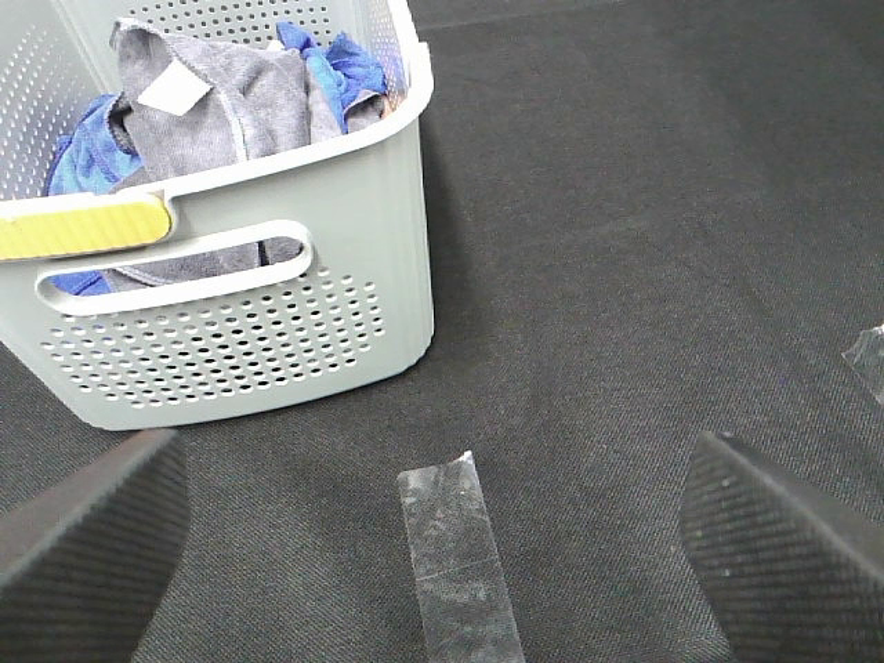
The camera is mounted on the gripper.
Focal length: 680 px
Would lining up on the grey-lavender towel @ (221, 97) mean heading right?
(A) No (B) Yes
A

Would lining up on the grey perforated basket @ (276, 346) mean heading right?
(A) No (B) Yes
A

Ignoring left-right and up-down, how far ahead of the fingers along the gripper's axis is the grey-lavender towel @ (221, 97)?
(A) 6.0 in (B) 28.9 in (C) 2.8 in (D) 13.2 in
D

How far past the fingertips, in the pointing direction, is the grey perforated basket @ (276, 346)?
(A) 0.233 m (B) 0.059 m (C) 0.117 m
A

